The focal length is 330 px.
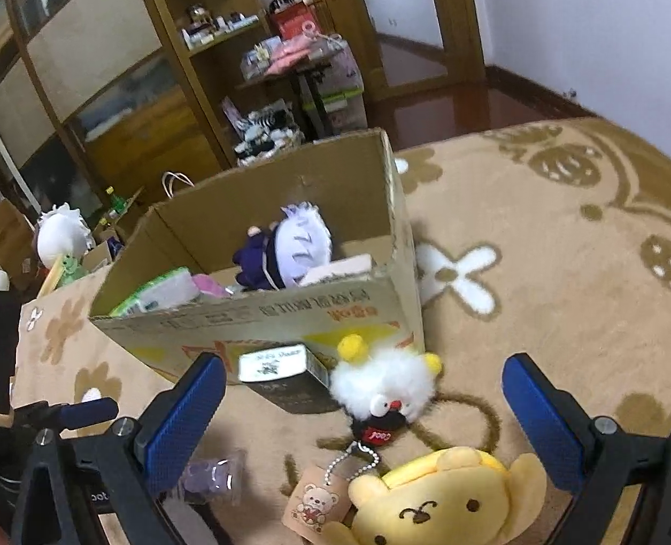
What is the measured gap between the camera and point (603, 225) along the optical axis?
21.6 centimetres

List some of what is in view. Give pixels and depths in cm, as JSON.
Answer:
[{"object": "flower-patterned blanket", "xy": [606, 280], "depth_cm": 18.6}, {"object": "cardboard box", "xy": [280, 317], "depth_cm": 17.0}, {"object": "yellow dog plush", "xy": [432, 504], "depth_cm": 11.9}]

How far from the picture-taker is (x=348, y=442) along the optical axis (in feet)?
0.637

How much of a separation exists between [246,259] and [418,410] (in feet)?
0.657

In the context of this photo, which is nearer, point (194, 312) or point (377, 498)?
point (377, 498)

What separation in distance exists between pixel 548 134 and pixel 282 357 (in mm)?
406

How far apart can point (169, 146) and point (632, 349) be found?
1.574m

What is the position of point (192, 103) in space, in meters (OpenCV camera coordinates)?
(-0.577, -0.651, 1.087)

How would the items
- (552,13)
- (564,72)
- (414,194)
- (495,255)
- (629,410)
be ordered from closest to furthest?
(629,410) → (495,255) → (414,194) → (552,13) → (564,72)

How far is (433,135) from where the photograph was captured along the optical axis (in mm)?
1335

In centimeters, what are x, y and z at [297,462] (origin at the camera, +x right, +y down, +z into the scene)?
(-2.8, 12.8, 19.5)

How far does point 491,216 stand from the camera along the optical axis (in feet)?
0.894

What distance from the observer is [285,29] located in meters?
1.257

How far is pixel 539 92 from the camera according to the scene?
1237mm

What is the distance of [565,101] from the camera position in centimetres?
107.9

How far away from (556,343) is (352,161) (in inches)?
8.03

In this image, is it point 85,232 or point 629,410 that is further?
point 85,232

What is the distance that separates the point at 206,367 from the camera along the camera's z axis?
9.6cm
